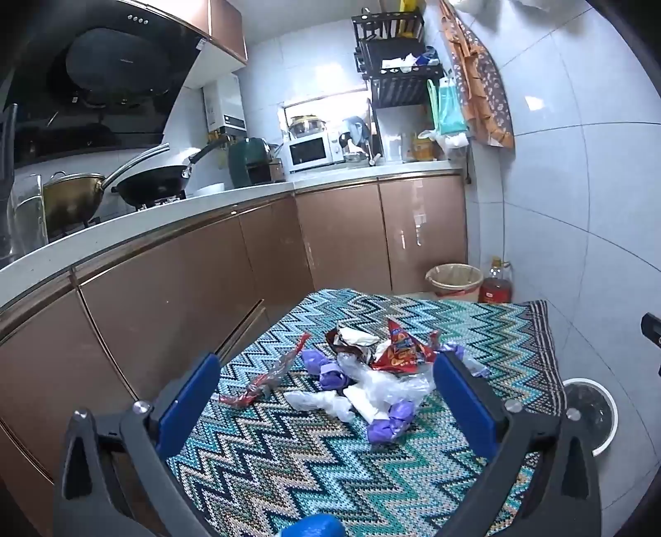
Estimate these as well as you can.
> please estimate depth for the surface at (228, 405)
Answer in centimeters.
36
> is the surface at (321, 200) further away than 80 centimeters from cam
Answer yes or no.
Yes.
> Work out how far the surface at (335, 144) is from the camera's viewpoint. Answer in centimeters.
160
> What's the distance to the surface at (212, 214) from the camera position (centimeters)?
63
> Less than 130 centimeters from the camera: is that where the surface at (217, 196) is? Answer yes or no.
Yes.
